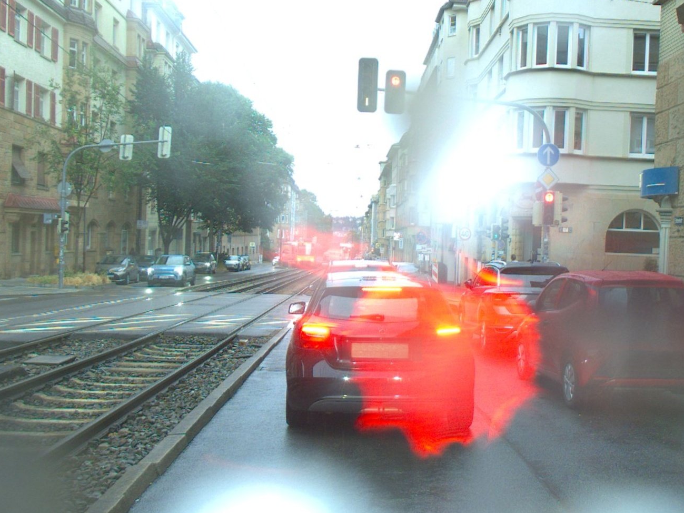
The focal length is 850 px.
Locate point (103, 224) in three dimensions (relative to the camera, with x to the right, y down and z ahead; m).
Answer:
(-15.39, -1.99, 55.76)

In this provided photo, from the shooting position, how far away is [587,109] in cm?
3404

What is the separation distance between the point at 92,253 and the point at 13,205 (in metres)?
13.7

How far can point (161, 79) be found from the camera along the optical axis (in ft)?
191

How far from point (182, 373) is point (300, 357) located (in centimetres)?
424

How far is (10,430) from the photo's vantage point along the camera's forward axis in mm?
8302

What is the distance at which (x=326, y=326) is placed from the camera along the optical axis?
7587mm

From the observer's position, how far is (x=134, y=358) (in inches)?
551

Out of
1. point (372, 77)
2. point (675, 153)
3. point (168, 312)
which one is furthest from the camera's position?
point (168, 312)

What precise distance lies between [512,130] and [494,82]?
834cm

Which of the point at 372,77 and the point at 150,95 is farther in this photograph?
the point at 150,95

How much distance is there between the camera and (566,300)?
9870 millimetres

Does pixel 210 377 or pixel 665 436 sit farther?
pixel 210 377

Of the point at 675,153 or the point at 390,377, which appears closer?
the point at 390,377

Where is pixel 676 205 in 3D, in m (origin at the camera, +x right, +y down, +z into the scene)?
(7.17, -1.05, 17.93)

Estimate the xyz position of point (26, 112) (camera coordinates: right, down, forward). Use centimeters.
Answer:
(-1547, -673, 4248)

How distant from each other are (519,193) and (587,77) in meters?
5.14

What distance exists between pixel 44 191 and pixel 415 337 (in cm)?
4105

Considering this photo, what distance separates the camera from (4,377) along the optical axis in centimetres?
1073

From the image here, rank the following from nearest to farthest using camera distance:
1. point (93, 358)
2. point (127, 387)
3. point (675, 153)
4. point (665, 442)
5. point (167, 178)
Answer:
point (665, 442) → point (127, 387) → point (93, 358) → point (675, 153) → point (167, 178)

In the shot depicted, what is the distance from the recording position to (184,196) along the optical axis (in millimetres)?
57044

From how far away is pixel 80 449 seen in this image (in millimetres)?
7143

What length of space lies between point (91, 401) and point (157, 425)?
7.29 feet
